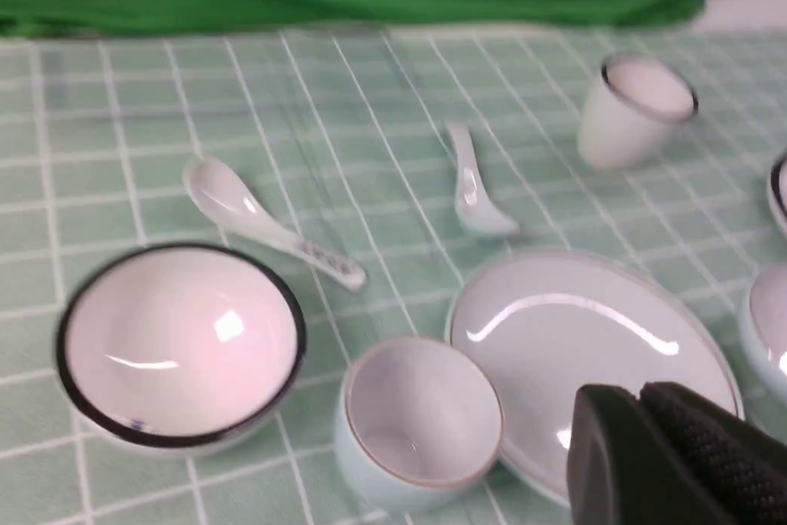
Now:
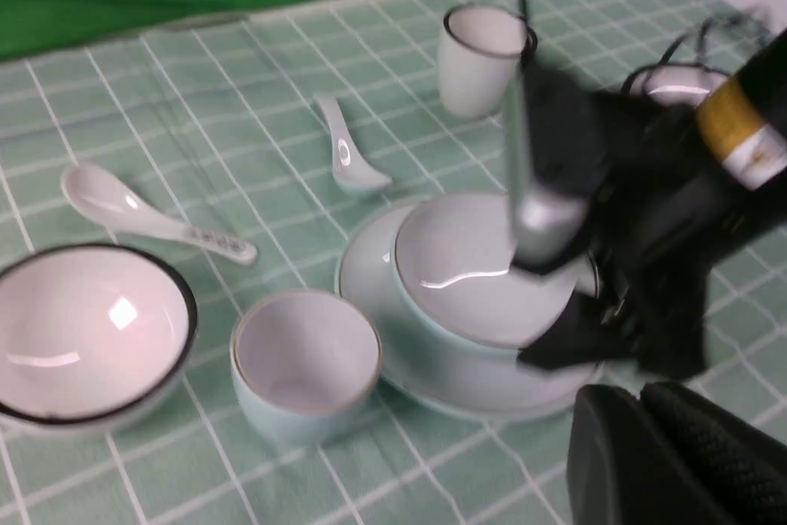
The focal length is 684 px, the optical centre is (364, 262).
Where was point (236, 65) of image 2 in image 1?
[371, 78]
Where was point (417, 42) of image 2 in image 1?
[558, 84]
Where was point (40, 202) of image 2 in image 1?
[158, 187]
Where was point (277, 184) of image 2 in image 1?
[395, 210]
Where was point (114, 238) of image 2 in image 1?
[225, 239]
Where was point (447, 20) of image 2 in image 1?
[606, 69]
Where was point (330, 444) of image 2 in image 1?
[421, 515]
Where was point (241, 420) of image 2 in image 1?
[330, 464]
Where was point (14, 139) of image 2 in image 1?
[143, 118]
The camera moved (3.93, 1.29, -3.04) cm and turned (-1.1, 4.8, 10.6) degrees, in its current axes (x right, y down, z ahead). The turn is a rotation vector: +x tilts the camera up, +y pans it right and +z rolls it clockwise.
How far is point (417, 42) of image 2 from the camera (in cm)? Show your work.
Same point in image 1: (558, 84)
Lens distortion: small
Without the rotation = (558, 84) rotated by (1.1, -4.8, -10.6) degrees = (462, 46)
Disparity in x = 462 - 417 = 45 px
Pixels from centre = 462 - 364 = 98 px
Depth = (focal length × move right - pixels from centre × move ahead) / disparity = (684 × 3.93 - 98 × (-3.04)) / 45 = (2688.12 - (-297.92)) / 45 = 2986.04 / 45 = 66.4 cm
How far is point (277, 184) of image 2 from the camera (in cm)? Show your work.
Same point in image 1: (395, 210)
Lens distortion: small
Without the rotation = (395, 210) rotated by (1.1, -4.8, -10.6) degrees = (327, 197)
Disparity in x = 327 - 277 = 50 px
Pixels from centre = 327 - 364 = -37 px
Depth = (focal length × move right - pixels from centre × move ahead) / disparity = (684 × 3.93 - (-37) × (-3.04)) / 50 = (2688.12 - 112.48) / 50 = 2575.64 / 50 = 51.5 cm
